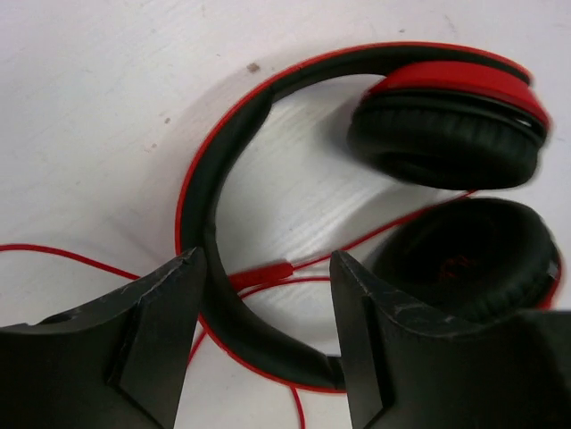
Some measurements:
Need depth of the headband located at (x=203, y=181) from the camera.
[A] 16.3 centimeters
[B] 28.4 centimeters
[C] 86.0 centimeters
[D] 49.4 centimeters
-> [A] 16.3 centimeters
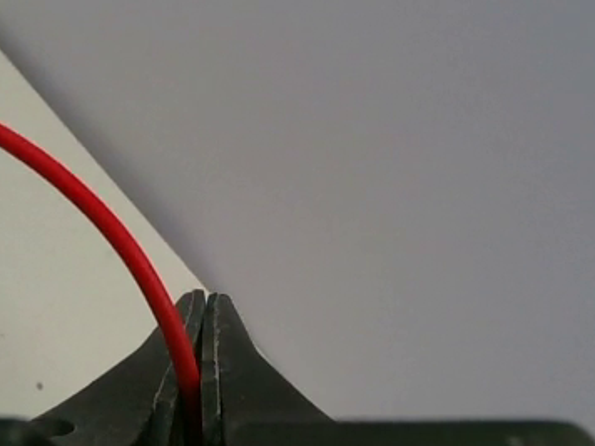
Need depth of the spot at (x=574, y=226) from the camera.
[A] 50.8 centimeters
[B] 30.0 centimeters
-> [A] 50.8 centimeters
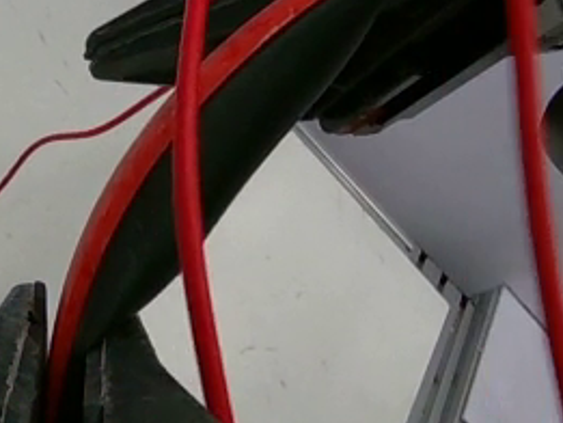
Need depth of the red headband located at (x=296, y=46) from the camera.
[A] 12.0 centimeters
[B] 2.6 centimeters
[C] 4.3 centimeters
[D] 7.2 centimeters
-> [A] 12.0 centimeters
